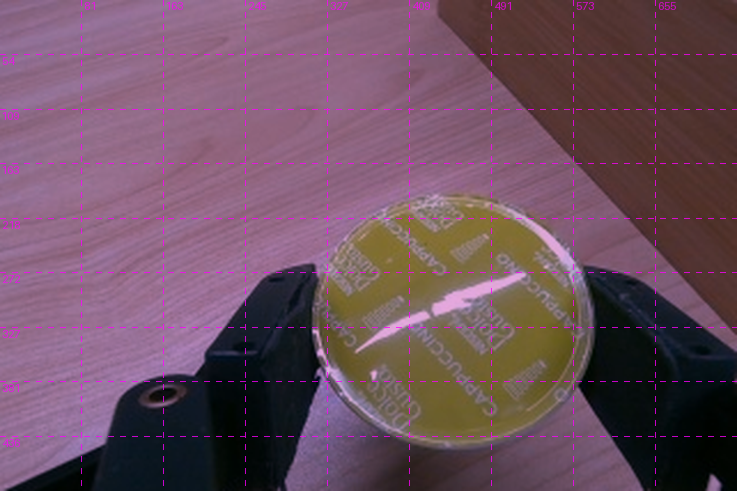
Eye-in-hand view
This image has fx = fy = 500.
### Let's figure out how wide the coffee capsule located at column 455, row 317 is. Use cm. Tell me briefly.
Maybe 4.6 centimeters.

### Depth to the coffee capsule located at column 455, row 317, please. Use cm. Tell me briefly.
8.2 centimeters.

